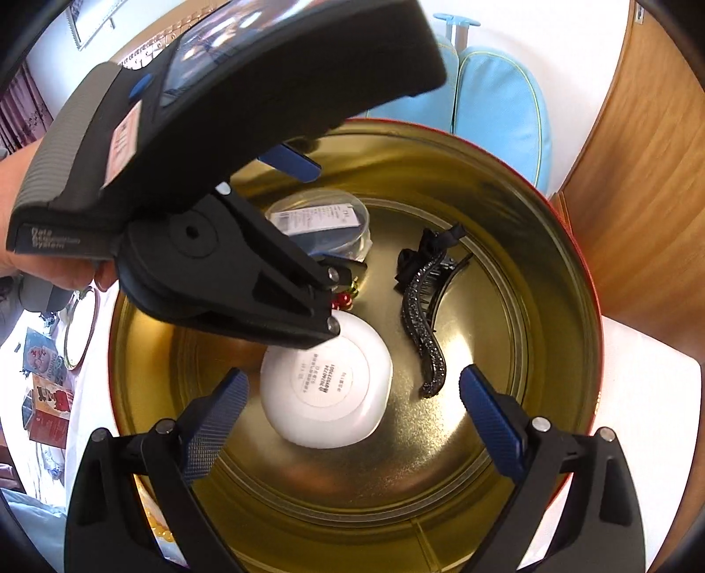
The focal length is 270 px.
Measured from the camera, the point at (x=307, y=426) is 5 inches away.
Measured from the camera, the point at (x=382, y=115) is 17 inches away.
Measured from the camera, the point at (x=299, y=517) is 5 inches away.
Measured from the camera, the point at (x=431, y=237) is 7 inches away.
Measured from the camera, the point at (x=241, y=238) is 3 inches away.
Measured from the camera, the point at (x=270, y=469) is 6 inches away.
